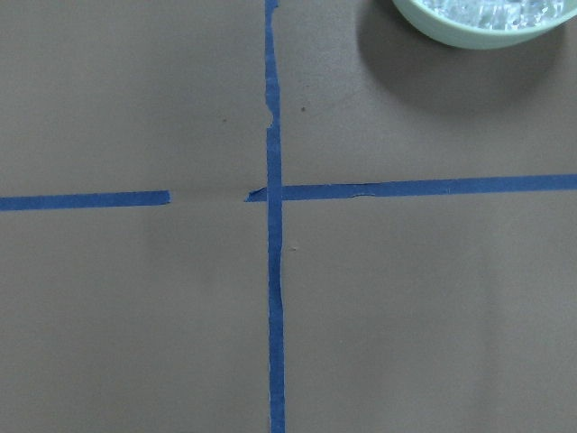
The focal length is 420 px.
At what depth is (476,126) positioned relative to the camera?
27.6 cm

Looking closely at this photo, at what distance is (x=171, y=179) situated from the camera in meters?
0.29

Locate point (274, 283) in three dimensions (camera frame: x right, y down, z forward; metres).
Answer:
(-0.010, 0.045, 0.276)

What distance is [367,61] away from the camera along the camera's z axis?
0.938 feet

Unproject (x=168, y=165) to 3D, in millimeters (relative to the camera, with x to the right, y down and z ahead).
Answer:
(-84, -34, 289)

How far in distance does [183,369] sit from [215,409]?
0.03 metres

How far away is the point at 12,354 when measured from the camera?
0.28 metres

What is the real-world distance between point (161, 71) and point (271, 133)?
92mm

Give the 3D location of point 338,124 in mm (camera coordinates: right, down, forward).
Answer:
(33, -61, 283)

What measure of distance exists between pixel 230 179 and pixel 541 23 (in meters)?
0.21

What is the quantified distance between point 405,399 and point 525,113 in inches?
7.93

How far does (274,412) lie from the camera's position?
26.9cm

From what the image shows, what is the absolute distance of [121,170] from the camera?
0.29 meters

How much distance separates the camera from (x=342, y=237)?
27.6 centimetres

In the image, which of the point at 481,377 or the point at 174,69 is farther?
the point at 174,69

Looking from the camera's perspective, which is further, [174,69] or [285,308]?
[174,69]

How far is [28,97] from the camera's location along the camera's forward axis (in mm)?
302

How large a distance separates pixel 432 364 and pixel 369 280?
65 millimetres

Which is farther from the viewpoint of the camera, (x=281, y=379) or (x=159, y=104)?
(x=159, y=104)

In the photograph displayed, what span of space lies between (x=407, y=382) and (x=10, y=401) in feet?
0.87

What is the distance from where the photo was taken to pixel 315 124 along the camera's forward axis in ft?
0.93
